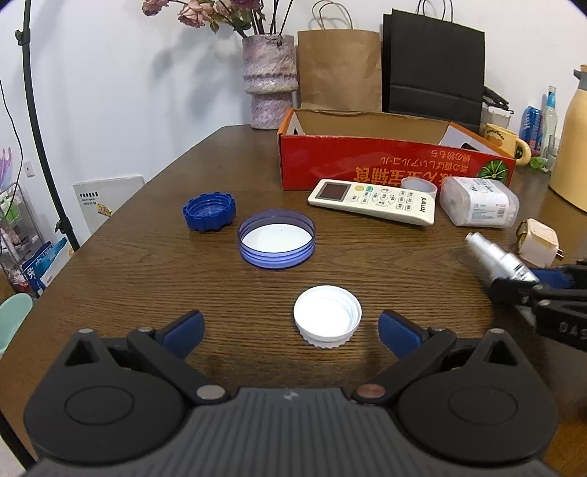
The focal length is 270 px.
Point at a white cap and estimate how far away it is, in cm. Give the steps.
Position in the image: (327, 313)
Endpoints: (294, 305), (357, 326)
Apparent size = √((357 - 294)² + (326 - 305)²) = 66 px
True size ≈ 4.0 cm
Distance from the camera = focal length × true size / apparent size = 270 × 4.0 / 66 = 16.4 cm
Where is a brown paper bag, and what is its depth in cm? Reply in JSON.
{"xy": [339, 62], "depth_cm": 54.5}
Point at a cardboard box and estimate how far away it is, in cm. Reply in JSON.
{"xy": [374, 148], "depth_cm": 28.7}
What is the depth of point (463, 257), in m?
0.219
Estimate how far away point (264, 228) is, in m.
0.254
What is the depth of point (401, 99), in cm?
53.5
